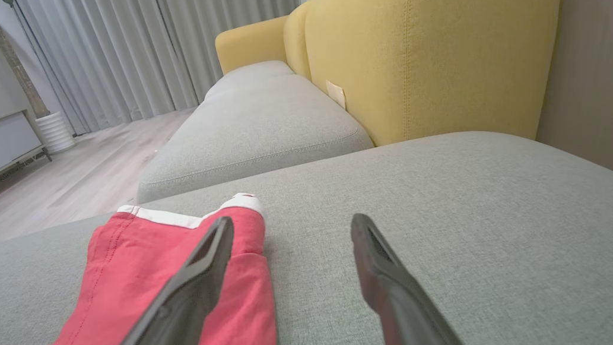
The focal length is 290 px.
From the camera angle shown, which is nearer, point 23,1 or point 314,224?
point 314,224

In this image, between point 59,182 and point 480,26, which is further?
point 59,182

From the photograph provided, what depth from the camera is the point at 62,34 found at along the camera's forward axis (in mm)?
3081

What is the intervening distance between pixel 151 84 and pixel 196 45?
27.94 inches

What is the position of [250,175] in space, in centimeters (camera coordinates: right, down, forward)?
(-12.2, 0.7, 63.4)

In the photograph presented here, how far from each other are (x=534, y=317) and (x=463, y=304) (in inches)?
1.57

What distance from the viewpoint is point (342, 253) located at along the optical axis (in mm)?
245

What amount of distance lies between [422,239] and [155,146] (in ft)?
7.826

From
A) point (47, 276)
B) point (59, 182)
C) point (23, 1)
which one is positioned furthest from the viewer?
point (23, 1)

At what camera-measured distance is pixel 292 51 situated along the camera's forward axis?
6.457 feet

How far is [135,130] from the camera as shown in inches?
118.07

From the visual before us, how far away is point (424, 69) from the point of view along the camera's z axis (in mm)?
547

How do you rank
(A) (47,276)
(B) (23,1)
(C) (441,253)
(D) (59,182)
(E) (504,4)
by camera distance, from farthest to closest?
(B) (23,1) > (D) (59,182) > (E) (504,4) > (A) (47,276) > (C) (441,253)

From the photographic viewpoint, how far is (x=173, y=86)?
3.506 metres

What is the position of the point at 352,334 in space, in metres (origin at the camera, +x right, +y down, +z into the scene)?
(0.030, 0.104, 0.180)

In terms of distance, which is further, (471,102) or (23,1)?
(23,1)

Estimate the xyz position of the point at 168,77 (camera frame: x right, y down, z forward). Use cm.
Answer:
(-162.7, -111.9, 346.2)

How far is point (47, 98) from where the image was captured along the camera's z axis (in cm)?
310.8

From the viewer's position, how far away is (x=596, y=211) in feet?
0.832

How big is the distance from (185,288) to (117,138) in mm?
3347

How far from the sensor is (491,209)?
0.273m

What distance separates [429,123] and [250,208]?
459 mm

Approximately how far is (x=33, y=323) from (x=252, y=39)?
2.789 meters
